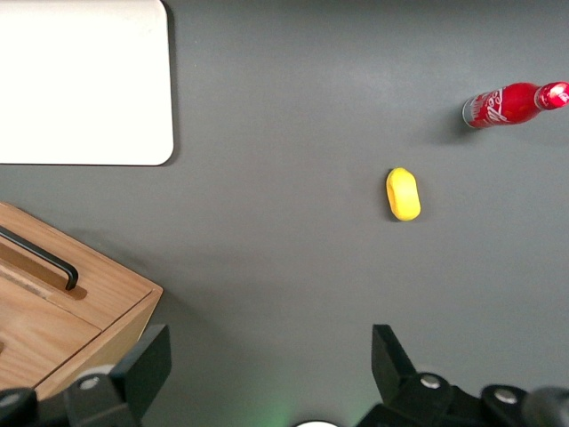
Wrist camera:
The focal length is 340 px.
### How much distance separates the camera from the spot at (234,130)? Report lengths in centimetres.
About 56.5 centimetres

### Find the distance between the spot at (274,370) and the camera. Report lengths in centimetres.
About 64.3 centimetres

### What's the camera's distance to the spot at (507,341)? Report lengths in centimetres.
About 60.8 centimetres

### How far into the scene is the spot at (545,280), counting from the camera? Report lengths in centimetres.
About 58.4 centimetres

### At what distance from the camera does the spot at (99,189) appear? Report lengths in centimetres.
About 59.7 centimetres

